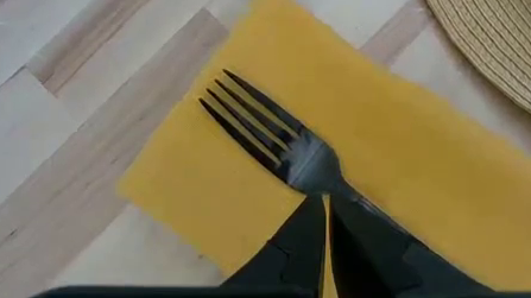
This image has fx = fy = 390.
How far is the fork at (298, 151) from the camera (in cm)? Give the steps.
Real size ≈ 2.5 cm
Opposite edges: (279, 177), (313, 133)
Size in the image = √((313 − 279)² + (177 − 133)²) = 56 px
Depth = focal length × real size / size in the image = 390 × 2.5 / 56 = 17.4 cm
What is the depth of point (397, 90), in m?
0.18
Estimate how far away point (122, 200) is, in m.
0.17
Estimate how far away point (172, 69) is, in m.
0.18
